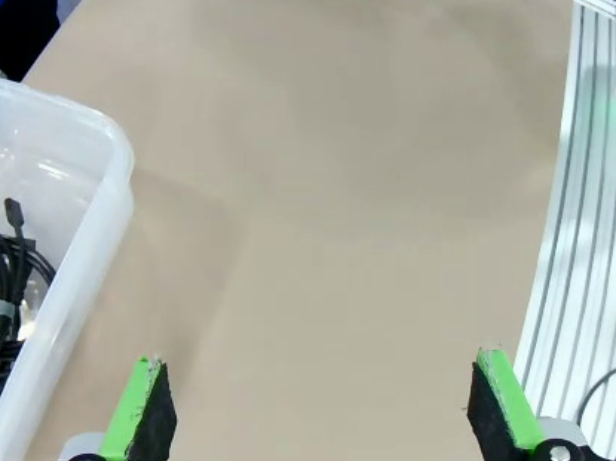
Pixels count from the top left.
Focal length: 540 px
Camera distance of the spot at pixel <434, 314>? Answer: ~48.2 cm
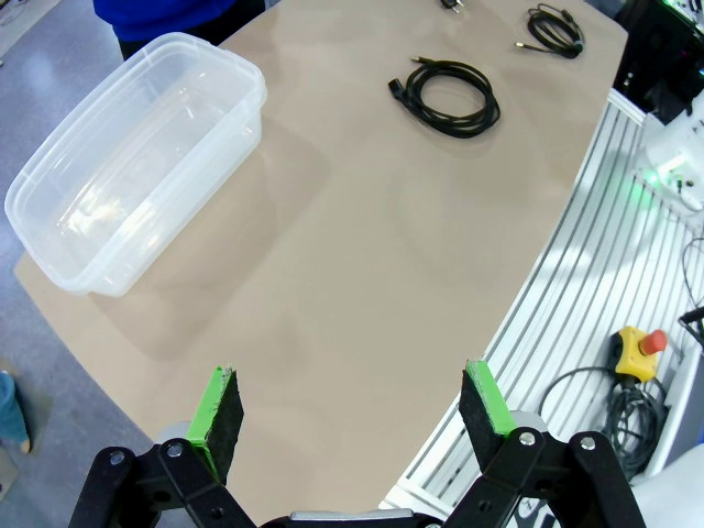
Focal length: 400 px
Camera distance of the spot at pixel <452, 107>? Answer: ~54.8 cm
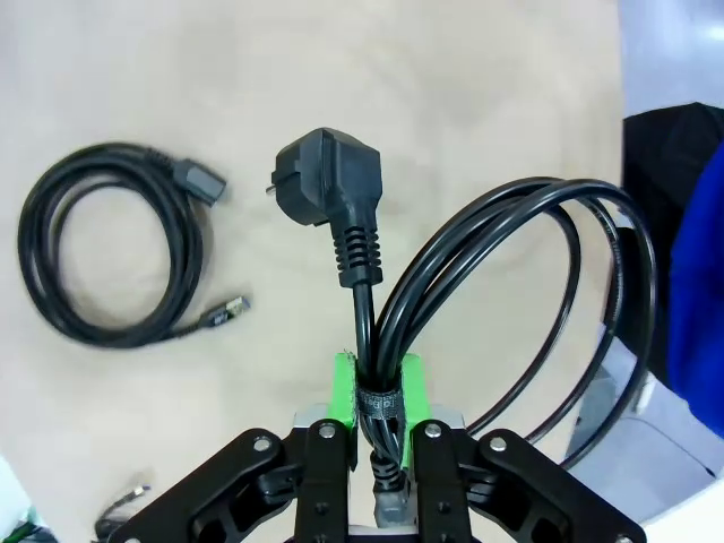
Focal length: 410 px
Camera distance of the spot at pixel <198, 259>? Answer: ~24.1 cm
